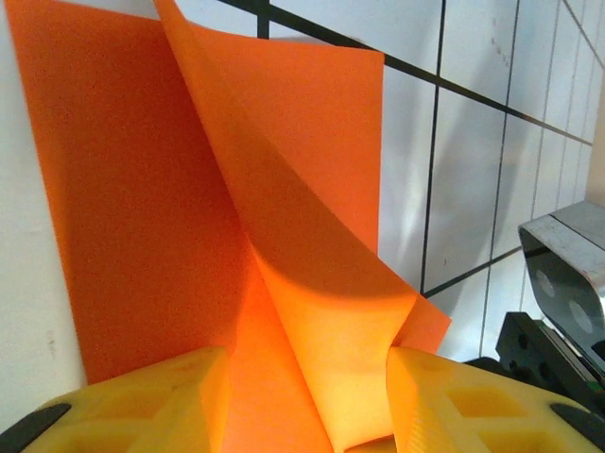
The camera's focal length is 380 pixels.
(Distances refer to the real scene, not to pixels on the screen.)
**Between the spot at pixel (292,382) and the spot at pixel (221,431), how far is it? Round it. Spell it out.**
three centimetres

**Judge whether the spot at pixel (292,382) lies more than 5 centimetres away from the camera.**
yes

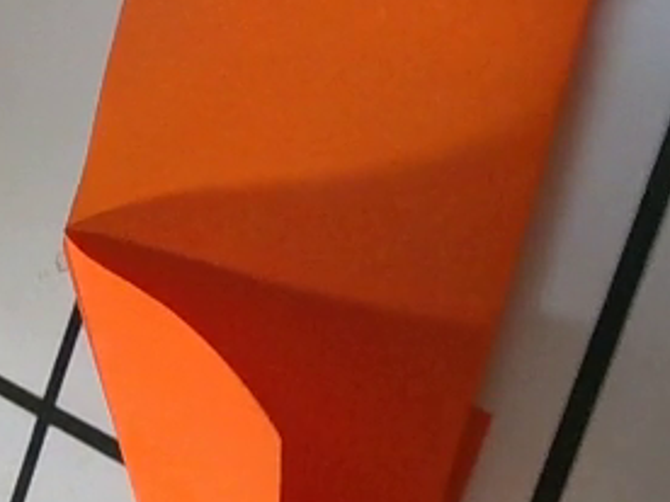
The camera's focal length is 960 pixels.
**Between the spot at pixel (40,265) and the spot at pixel (348,144), how far is it? Round it. Spell it out.**
eight centimetres

**Judge whether the spot at pixel (52,44) lies more than 10 centimetres away from the camera.**
yes

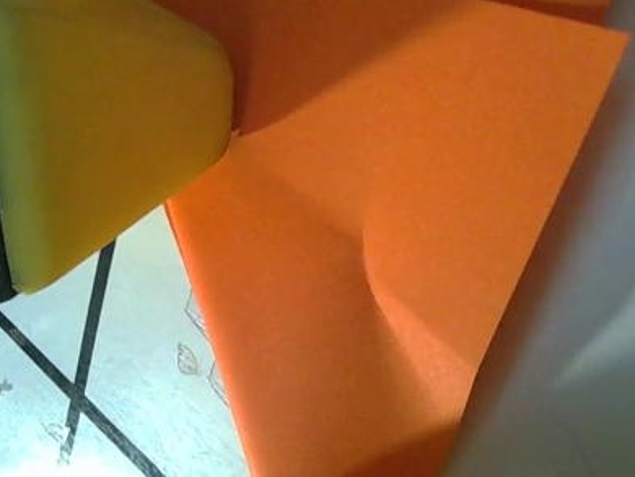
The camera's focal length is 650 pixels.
**Between the spot at pixel (87,18) and the spot at pixel (253,264), how far is it? Round it. Spell it out.**
four centimetres

**Judge whether the spot at pixel (217,459) lies more than 20 centimetres away from the camera.**
no

